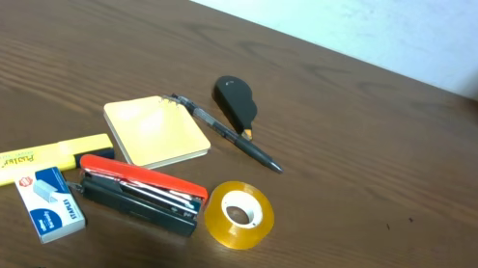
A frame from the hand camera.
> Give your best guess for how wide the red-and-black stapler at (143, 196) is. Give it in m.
0.038 m
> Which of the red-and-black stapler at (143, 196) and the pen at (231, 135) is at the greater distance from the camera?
the pen
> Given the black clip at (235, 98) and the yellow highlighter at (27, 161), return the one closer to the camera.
the yellow highlighter
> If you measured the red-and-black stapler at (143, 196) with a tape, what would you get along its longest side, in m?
0.095 m
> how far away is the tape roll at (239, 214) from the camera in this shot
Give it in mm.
271 mm
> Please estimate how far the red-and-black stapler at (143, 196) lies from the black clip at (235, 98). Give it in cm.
17.6 cm
